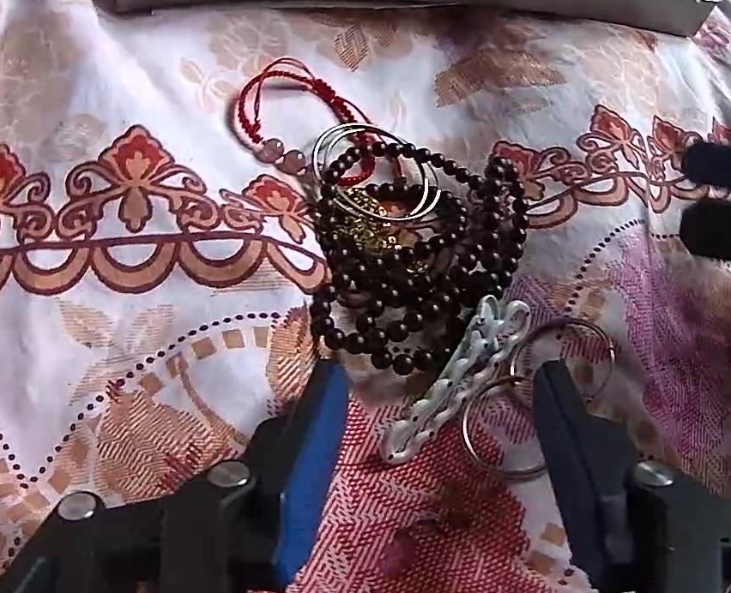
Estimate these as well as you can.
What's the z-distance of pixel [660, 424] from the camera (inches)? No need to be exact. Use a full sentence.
The z-distance from the camera to pixel [660, 424] is 5 inches.
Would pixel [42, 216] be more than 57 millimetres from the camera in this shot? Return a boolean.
true
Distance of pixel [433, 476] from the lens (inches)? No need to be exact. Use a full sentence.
The depth of pixel [433, 476] is 5 inches.
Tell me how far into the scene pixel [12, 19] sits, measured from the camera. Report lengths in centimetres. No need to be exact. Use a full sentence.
Looking through the camera, pixel [12, 19] is about 15 centimetres away.
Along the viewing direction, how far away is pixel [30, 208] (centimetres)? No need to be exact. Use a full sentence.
In this image, the depth of pixel [30, 208] is roughly 13 centimetres.
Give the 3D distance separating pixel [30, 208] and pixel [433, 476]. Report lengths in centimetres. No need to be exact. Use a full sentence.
As the crow flies, pixel [30, 208] to pixel [433, 476] is 13 centimetres.
